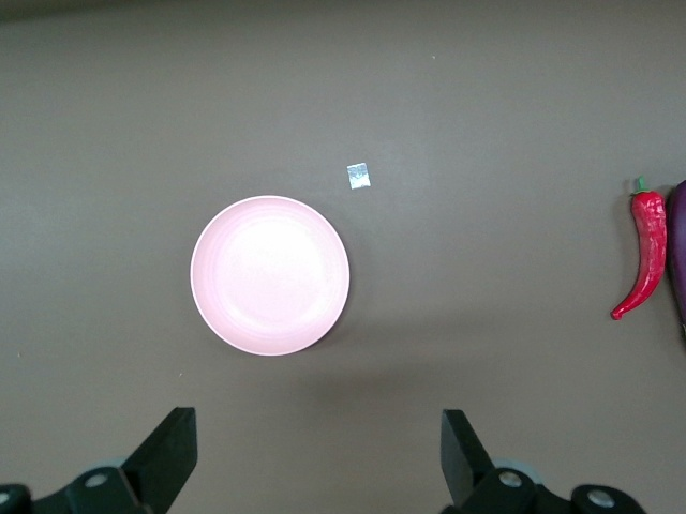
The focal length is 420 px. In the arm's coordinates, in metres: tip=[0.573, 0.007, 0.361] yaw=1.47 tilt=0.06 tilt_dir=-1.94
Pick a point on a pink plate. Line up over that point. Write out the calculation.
Pink plate: pixel (270, 275)
Where the gripper would land: (355, 289)
Gap right in the image: about -0.107 m
Gap up in the image: about 0.020 m
Image right, in the arm's axes = (cos(yaw), sin(yaw)) = (cos(1.47), sin(1.47)) = (0.101, 0.995)
Image up, in the arm's axes = (-sin(yaw), cos(yaw)) = (-0.995, 0.101)
Move = gap right * image right + gap up * image up = -0.107 * (0.101, 0.995) + 0.020 * (-0.995, 0.101) = (-0.031, -0.104) m
New position = tip + move = (0.573, 0.007) + (-0.031, -0.104) = (0.542, -0.097) m
Distance to move = sqrt((-0.031)^2 + (-0.104)^2) = 0.109 m
Already lined up (within 0.02 m)? 0.109 >= 0.02, so no
